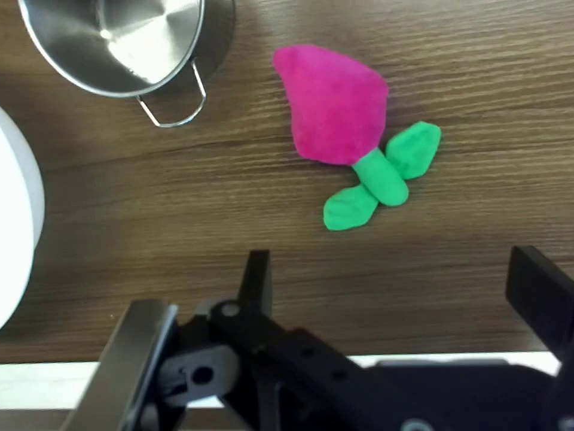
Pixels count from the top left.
Operator: If I'm looking through this camera, how far away is the point at column 43, row 17? Reply in plain English.
Robot: The point at column 43, row 17 has a depth from the camera of 9.4 in.
Operator: How far into the scene is the point at column 214, row 134, counting from the camera? Reply in plain English.
Robot: Looking through the camera, the point at column 214, row 134 is about 11.6 in away.
Operator: Could you estimate how far the point at column 226, row 178 is from the camera? Reply in plain English.
Robot: The picture puts the point at column 226, row 178 at a depth of 11.8 in.
Operator: Tell me which of the point at column 476, row 403 and the point at column 40, row 321 is more distant from the lens. Reply in plain English.
Robot: For the point at column 476, row 403 versus the point at column 40, row 321, the deeper object is the point at column 40, row 321.
Operator: Quick one: depth of the point at column 6, row 395? Reply in plain English.
Robot: From the lens, the point at column 6, row 395 is about 15.3 in away.
Operator: Quick one: depth of the point at column 311, row 29? Reply in plain English.
Robot: The depth of the point at column 311, row 29 is 10.5 in.
